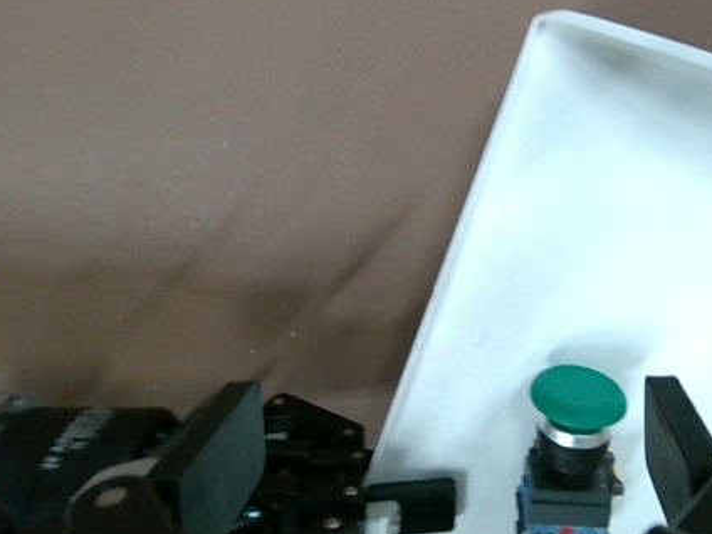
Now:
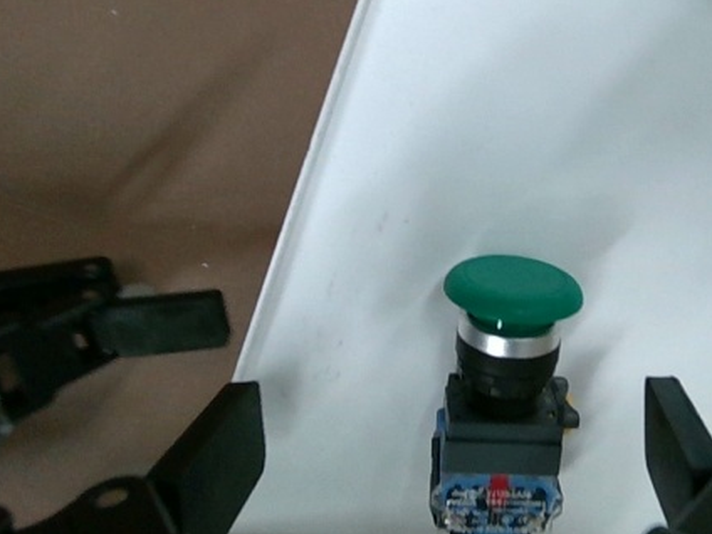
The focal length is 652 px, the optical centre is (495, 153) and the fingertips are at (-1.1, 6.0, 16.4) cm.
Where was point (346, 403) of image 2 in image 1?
[454, 465]
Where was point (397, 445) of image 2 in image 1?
[490, 497]
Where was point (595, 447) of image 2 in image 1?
[633, 502]
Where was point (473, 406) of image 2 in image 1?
[548, 477]
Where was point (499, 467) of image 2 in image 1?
[567, 521]
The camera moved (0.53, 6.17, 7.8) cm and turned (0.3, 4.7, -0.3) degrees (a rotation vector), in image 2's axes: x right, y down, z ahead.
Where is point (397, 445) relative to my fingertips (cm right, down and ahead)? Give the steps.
In image 1: (490, 497)
Lens distortion: small
Without the rotation = (490, 497) rotated by (-0.3, -4.7, 0.3) degrees = (434, 503)
Disparity in y = 503 - 445 = 58 px
Pixels from centre = 503 - 153 = 350 px
Depth = (focal length * move down - pixels from centre * move ahead) / disparity = (652 * 6.17 - 350 * 7.8) / 58 = (4022.84 - 2730) / 58 = 1292.84 / 58 = 22.3 cm
Right of the camera = (x - centre x) * depth / focal length = (397 - 495) * 22.3 / 652 = -3.4 cm
Down from the camera = (y - centre y) * depth / focal length = (445 - 153) * 22.3 / 652 = 10.0 cm
Offset = (right, down, depth) - fingertips = (-3.4, 10.0, 22.3) - (-1.1, 6.0, 16.4) = (-2.3, 4.0, 5.9) cm
Would closing now pinch that exact spot? no
